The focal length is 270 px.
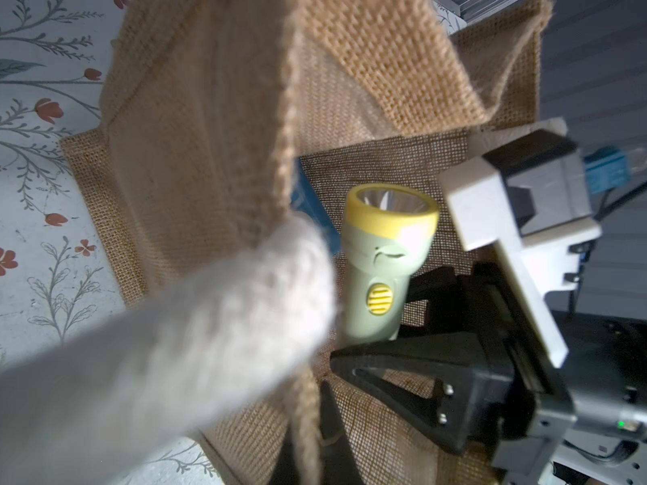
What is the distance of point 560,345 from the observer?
125mm

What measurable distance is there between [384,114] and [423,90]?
0.046ft

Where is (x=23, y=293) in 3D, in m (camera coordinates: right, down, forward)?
(-0.220, 0.035, 0.190)

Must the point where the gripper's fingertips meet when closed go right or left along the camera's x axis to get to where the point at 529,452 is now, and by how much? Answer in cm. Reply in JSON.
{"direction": "right", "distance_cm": 8.4}

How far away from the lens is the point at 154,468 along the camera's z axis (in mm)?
247

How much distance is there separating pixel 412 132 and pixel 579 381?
0.135 m

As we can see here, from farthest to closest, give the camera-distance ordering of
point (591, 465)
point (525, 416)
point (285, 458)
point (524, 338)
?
point (591, 465), point (524, 338), point (525, 416), point (285, 458)

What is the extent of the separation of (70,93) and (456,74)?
276mm

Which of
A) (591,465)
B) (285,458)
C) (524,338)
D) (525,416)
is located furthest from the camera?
(591,465)

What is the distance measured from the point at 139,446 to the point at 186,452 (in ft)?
0.922

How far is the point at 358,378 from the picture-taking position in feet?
0.470

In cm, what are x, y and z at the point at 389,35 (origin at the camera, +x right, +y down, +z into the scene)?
(1.6, -4.6, 6.5)

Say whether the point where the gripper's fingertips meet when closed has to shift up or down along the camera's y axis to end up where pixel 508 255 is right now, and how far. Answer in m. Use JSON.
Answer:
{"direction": "up", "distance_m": 0.045}

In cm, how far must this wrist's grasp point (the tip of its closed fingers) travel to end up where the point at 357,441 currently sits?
12.6

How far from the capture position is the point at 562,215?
108 millimetres

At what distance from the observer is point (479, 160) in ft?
0.365

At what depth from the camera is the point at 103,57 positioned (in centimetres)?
21.7

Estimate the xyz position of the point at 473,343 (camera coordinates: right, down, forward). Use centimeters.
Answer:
(6.8, 4.3, 12.7)

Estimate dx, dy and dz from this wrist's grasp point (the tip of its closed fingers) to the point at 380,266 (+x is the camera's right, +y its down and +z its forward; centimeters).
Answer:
(3.1, -4.0, 3.6)

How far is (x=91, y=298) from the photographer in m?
0.215

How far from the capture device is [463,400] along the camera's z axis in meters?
0.118

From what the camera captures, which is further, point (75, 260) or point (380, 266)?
point (75, 260)

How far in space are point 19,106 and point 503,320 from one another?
33.8cm

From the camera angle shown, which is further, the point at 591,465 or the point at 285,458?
the point at 591,465

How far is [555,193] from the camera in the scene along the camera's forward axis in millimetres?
104

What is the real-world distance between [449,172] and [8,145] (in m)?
0.287

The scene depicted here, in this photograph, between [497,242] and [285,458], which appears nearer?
[285,458]
